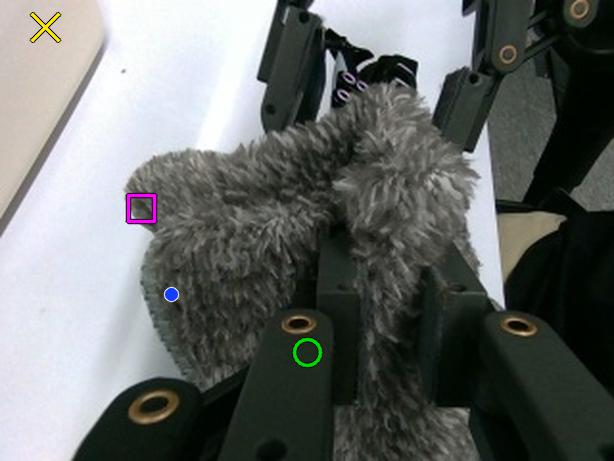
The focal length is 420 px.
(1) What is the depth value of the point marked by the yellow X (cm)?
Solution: The depth is 25.5 cm.
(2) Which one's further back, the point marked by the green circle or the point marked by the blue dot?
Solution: The point marked by the blue dot.
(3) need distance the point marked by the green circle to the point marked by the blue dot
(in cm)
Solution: Around 5.7 cm.
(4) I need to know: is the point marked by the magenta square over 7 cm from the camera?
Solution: yep
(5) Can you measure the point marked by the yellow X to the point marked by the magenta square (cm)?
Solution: About 19.0 cm.
